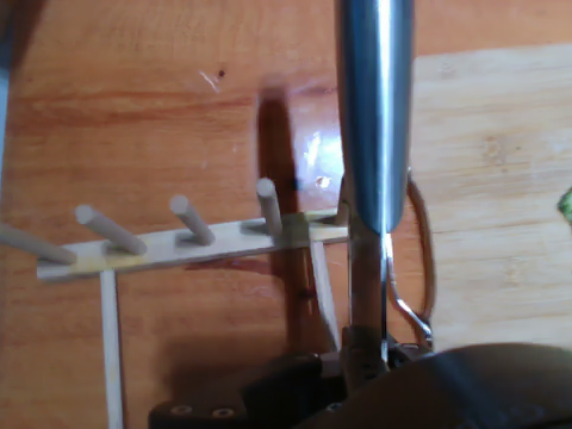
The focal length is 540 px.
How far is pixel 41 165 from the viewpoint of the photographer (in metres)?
0.351

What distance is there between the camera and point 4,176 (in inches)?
13.81

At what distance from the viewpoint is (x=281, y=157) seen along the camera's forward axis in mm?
354

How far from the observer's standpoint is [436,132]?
34.0 centimetres

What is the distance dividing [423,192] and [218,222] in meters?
0.132

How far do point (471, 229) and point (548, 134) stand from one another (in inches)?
3.01

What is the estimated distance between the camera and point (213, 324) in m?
0.346

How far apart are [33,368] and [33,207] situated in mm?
103

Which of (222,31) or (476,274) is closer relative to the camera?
(476,274)

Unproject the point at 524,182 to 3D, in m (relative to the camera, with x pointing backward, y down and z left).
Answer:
(-0.338, -0.019, -0.147)

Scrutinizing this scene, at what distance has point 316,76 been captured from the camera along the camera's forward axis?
35.7 cm

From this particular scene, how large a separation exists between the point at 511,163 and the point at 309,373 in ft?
0.835

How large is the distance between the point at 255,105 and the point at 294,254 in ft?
0.333

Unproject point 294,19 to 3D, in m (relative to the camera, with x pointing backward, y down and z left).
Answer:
(-0.359, -0.129, -0.006)

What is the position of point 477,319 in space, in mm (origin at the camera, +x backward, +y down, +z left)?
(-333, 64, -117)

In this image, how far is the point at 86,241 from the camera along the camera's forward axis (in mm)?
348

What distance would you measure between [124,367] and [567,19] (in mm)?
367

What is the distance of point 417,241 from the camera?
13.79 inches

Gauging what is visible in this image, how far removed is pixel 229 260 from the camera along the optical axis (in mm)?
349
